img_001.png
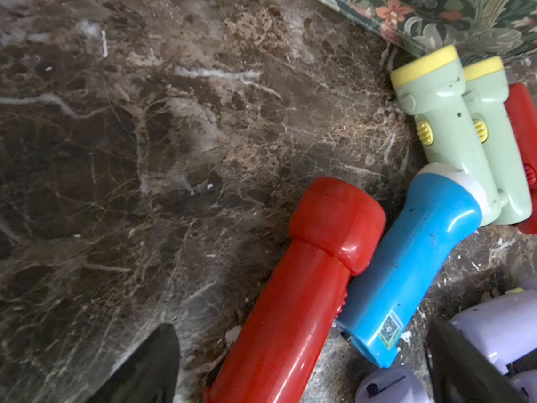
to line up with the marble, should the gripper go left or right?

Left.

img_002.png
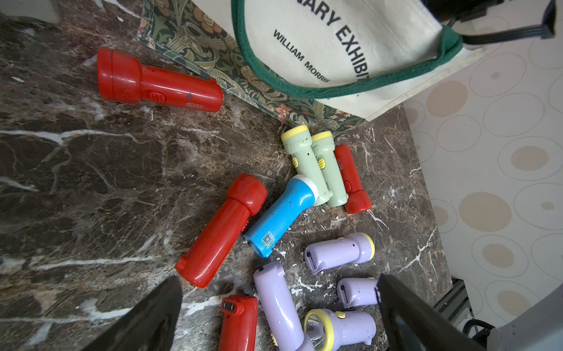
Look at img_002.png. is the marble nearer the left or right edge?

Left.

